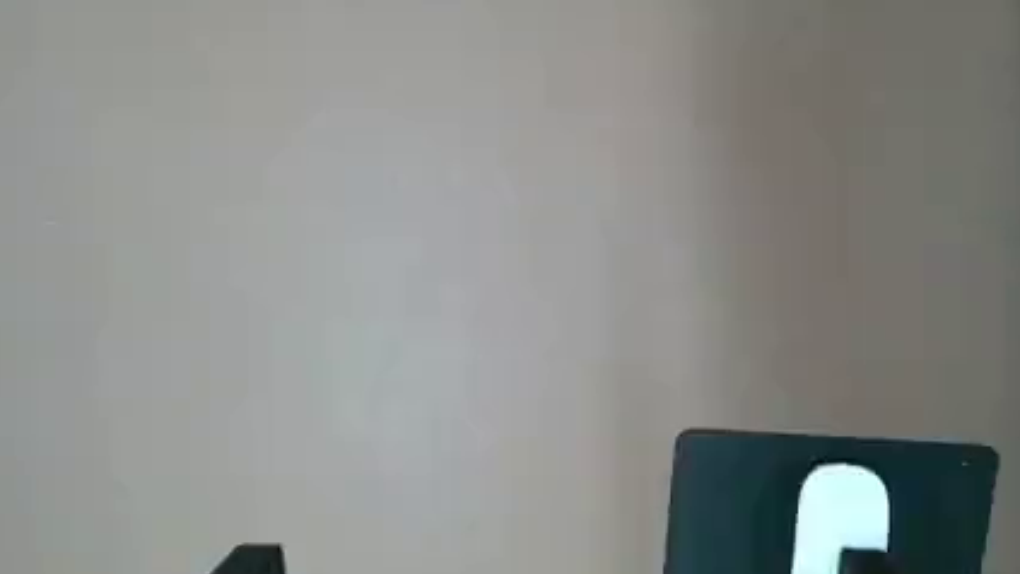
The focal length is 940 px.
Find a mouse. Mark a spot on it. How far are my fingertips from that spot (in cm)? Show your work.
Where the fingertips would meet: pixel (569, 560), depth ≈ 15.6 cm
Mouse: pixel (842, 502), depth ≈ 59.1 cm
Forward = object depth - fingertip depth = 59.1 - 15.6 = 43.5 cm
Right of the fingertips ≈ 15.0 cm
Down from the fingertips ≈ 10.5 cm
Straight-line distance = √(forward² + right² + down²) = √(43.5² + 15.0² + 10.5²) = 47.2 cm
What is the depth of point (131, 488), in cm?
59.2
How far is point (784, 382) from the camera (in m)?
0.583
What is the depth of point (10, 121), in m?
0.546
